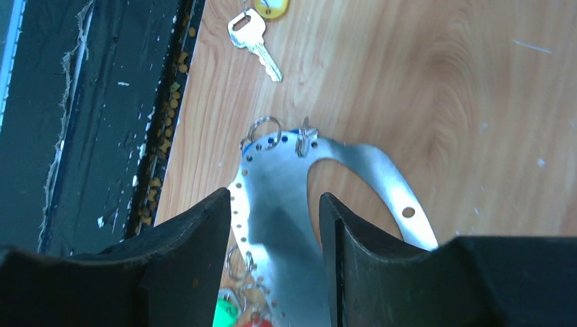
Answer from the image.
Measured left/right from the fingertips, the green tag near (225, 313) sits 4 centimeters left.
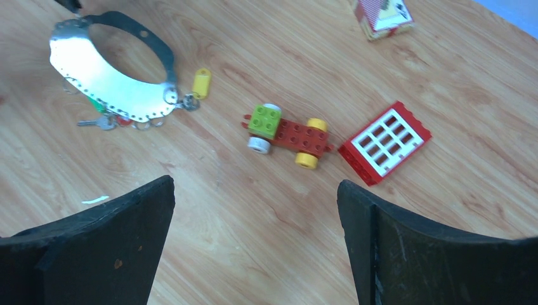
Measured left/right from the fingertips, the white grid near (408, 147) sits 18 centimeters right.
